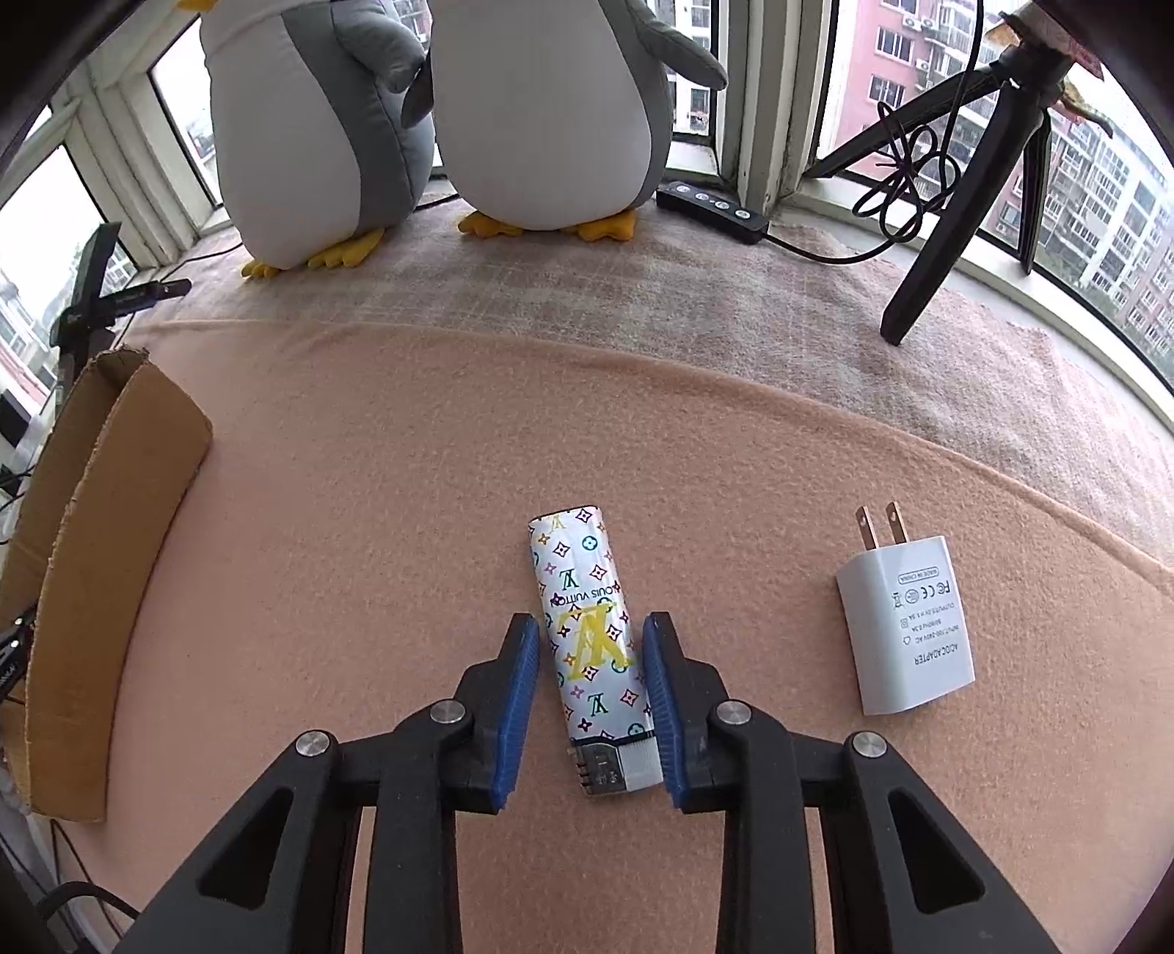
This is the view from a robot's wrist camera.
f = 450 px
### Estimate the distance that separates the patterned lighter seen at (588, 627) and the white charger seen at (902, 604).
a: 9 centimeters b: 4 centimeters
a: 9 centimeters

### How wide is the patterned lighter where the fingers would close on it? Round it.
2 centimeters

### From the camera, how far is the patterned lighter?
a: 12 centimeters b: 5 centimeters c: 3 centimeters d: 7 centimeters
a: 12 centimeters

